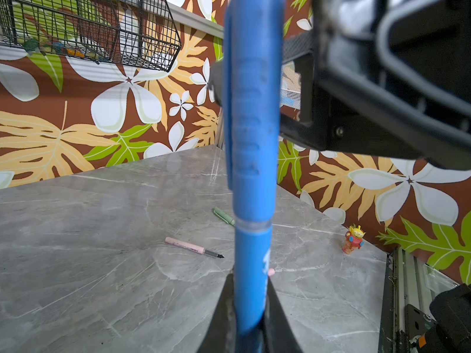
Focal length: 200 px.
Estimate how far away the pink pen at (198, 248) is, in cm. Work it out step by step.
Real size ≈ 12.1 cm
Endpoints: (165, 238), (223, 257)
Apparent size = √((223 - 165)² + (257 - 238)²) = 61 px
Depth = focal length · real size / apparent size = 200 · 12.1 / 61 = 39.7 cm
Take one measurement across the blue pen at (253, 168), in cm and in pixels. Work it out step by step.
Real size ≈ 1.4 cm
Endpoints: (227, 167), (276, 169)
Apparent size = √((276 - 227)² + (169 - 167)²) = 49 px
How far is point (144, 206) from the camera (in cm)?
46.6
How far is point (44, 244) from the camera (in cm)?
33.6
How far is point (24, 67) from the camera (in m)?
0.362
